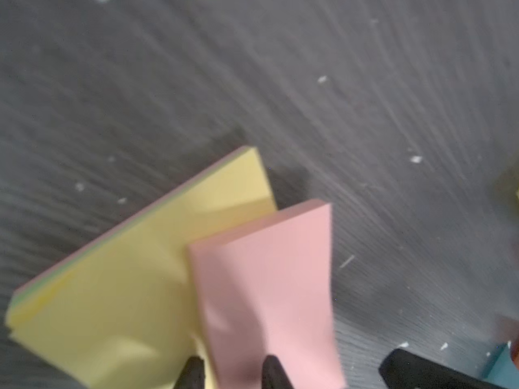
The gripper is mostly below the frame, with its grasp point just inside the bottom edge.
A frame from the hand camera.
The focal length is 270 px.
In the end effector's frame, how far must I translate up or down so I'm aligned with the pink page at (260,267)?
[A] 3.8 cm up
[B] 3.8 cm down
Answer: [A] 3.8 cm up
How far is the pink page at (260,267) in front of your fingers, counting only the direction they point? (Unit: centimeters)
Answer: 0.6 cm
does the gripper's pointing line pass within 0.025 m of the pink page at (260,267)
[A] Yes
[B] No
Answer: [B] No
